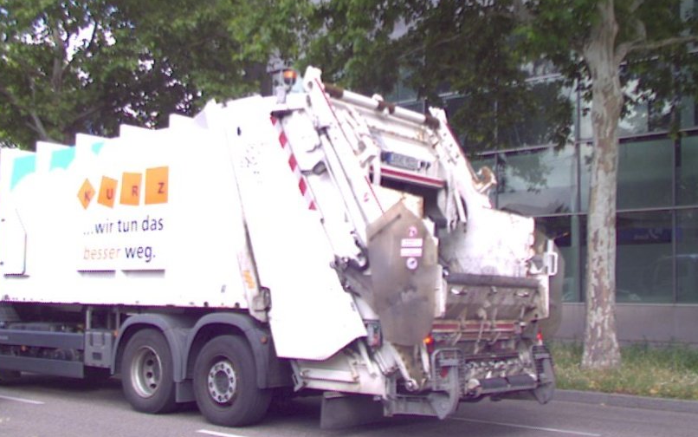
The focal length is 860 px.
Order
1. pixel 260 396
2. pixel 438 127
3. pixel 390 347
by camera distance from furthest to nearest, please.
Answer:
pixel 260 396
pixel 390 347
pixel 438 127

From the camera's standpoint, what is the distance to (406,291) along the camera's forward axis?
769 cm

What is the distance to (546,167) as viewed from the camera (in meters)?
6.98

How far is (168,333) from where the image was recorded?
1103cm

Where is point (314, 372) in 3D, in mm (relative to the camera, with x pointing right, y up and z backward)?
(-335, -1447, -8289)

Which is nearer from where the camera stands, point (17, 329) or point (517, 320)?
point (517, 320)

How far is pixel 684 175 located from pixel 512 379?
84.5 ft

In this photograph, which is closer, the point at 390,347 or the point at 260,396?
the point at 390,347

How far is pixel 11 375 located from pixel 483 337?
4.63 metres

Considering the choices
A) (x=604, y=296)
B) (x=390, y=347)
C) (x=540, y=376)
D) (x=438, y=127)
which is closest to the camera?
(x=604, y=296)

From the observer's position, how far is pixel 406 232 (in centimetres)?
765

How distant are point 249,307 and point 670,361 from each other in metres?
4.10

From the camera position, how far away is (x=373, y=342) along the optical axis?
28.5 feet

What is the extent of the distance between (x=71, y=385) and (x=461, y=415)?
157 inches

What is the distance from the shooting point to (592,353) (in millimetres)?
6611

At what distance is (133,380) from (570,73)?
451 inches

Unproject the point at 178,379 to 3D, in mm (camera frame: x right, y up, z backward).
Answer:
(-2021, -1852, -10093)

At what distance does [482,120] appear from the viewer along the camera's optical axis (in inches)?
299

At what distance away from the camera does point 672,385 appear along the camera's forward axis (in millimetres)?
6404

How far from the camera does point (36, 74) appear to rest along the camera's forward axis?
23831 millimetres

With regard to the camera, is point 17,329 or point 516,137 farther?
point 17,329

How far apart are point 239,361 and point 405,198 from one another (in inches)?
109

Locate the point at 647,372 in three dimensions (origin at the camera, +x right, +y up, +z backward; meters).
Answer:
(2.44, -1.23, -7.13)
